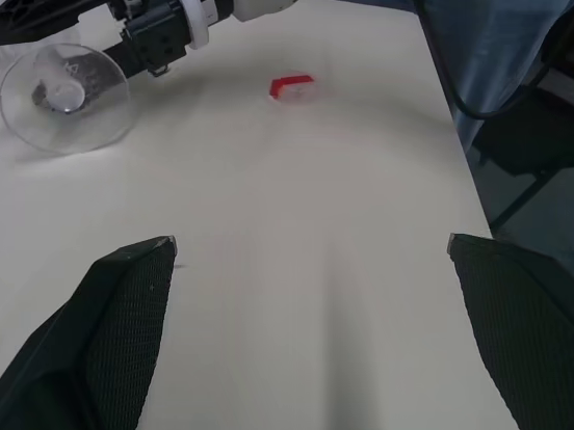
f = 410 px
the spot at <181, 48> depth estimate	24.6 cm
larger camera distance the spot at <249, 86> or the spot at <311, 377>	the spot at <249, 86>
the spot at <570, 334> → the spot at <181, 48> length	24.3 cm
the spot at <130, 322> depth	7.3 cm
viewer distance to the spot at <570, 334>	6.3 cm
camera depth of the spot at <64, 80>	23.1 cm
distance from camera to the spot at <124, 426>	6.8 cm
